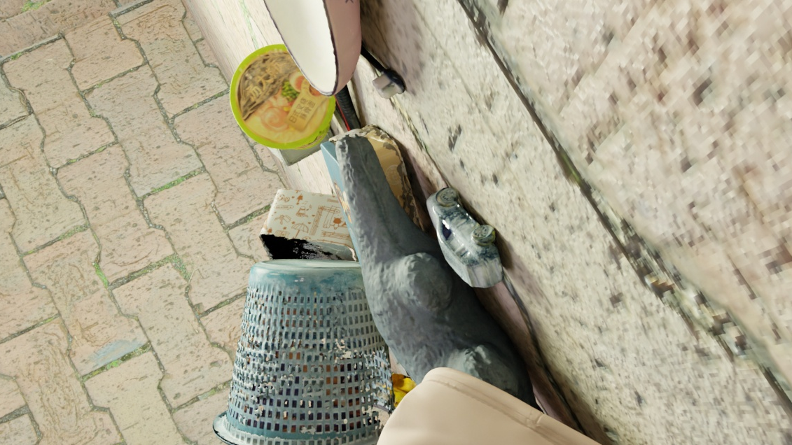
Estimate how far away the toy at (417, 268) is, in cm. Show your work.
Edges: (344, 136), (538, 408)
Real size ~ 28.1 cm
Size in the image = sqrt((538 - 344)**2 + (408 - 136)**2) = 334 px
Focal length ~ 640 px
Distance = focal length * real size / size in the image = 640 * 28.1 / 334 = 53.8 cm
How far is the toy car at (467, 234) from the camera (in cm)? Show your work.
Edges: (450, 187), (484, 288)
Real size ~ 7.7 cm
Size in the image = sqrt((484 - 450)**2 + (288 - 187)**2) = 107 px
Distance = focal length * real size / size in the image = 640 * 7.7 / 107 = 46.1 cm
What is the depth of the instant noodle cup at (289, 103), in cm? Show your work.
Edges: (240, 63), (317, 144)
Real size ~ 12.9 cm
Size in the image = sqrt((317 - 240)**2 + (144 - 63)**2) = 112 px
Distance = focal length * real size / size in the image = 640 * 12.9 / 112 = 73.7 cm
